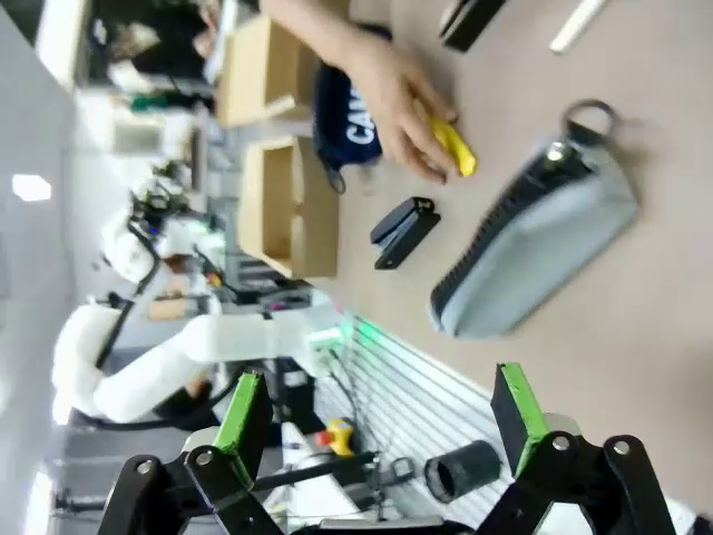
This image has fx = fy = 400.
Which one is more in the foreground, pixel column 39, row 125 or pixel column 696, row 317?
pixel column 696, row 317
Which one is more in the foreground, pixel column 520, row 243 or pixel column 564, row 323?
pixel column 520, row 243
Which one is more in the foreground, pixel column 52, row 76 or pixel column 67, row 350?
pixel column 67, row 350
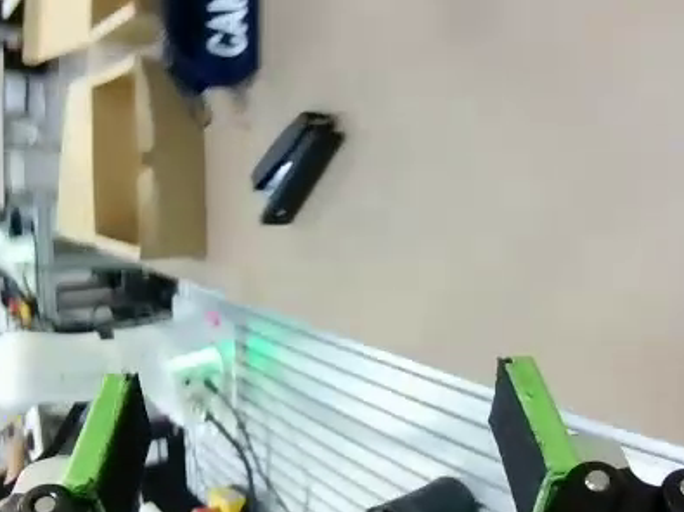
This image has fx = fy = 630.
Which one is more in the foreground, pixel column 271, row 71 or pixel column 52, row 218?
pixel column 271, row 71
Which one is more in the foreground, pixel column 78, row 324 or pixel column 366, row 495?
pixel column 366, row 495
Which one is more in the foreground, pixel column 37, row 312 or pixel column 485, row 405?
pixel column 485, row 405
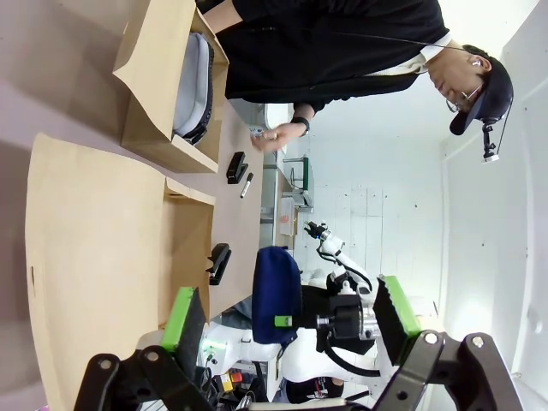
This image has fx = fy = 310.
Which one is more in the foreground, pixel column 473, row 367 or pixel column 379, row 55?
pixel column 473, row 367
Which one is more in the foreground, pixel column 244, row 238 or pixel column 531, row 205?
pixel column 244, row 238
Which one is more in the foreground, pixel column 253, row 255 or pixel column 173, row 54?
pixel column 173, row 54
